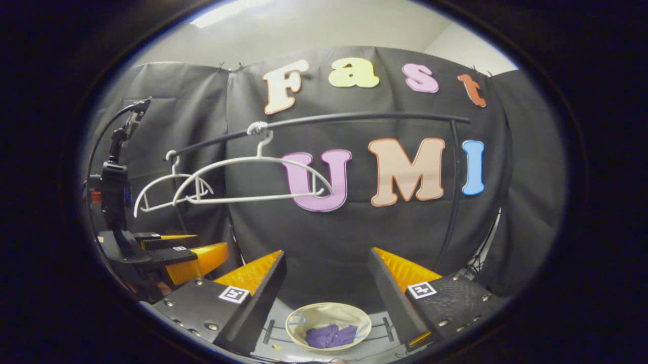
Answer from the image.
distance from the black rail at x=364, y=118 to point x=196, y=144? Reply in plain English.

I'd say 44.4 centimeters.

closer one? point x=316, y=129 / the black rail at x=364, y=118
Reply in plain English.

I'd say the black rail at x=364, y=118.

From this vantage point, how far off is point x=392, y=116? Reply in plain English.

It's 30.4 centimeters away.

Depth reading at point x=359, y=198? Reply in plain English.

Depth: 66.5 centimeters.

